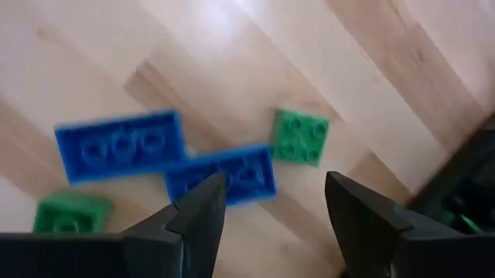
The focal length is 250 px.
[INFO] the blue block at [129, 145] aperture needed (millimeters): 32
[INFO] depth to the blue block at [129, 145] (millimeters): 144
[INFO] sensor-to-green block at [73, 212] distance (millimeters): 148
[INFO] the blue block at [129, 145] length estimate (millimeters): 66
